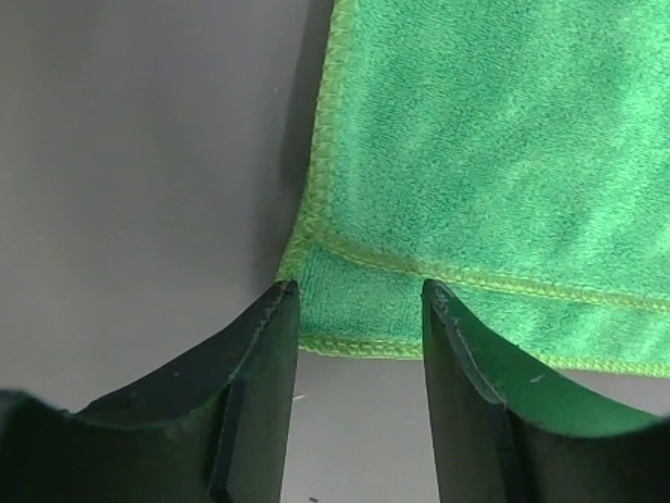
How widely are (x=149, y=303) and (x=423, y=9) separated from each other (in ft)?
0.326

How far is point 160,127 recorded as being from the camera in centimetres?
13.4

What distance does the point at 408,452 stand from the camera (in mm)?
183

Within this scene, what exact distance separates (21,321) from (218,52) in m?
0.079

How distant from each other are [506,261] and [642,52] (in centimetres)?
7.0

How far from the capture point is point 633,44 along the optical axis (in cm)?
15.5

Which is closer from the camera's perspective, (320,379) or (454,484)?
(454,484)

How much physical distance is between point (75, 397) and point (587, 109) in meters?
0.156

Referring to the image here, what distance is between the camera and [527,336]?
7.03 inches

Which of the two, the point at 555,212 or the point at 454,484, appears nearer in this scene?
the point at 454,484

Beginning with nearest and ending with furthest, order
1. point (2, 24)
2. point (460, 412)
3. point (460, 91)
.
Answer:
point (460, 412)
point (2, 24)
point (460, 91)

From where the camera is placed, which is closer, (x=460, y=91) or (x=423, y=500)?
(x=460, y=91)

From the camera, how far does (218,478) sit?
74 mm

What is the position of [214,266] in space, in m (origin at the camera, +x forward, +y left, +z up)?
(0.148, 0.030, -0.004)

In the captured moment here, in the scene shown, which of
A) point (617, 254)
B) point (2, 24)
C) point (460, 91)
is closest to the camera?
point (2, 24)

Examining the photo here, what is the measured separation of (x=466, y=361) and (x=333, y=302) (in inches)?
2.73

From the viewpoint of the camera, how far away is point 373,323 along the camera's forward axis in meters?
0.164

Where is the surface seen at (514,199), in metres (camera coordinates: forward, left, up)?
(0.162, -0.050, 0.015)

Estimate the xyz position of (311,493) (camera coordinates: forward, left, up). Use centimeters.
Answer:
(17.9, 0.7, -7.3)

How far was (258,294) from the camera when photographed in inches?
6.06

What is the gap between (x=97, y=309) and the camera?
0.145m

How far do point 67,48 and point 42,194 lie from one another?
3.3 centimetres

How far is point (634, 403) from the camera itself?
20.1cm
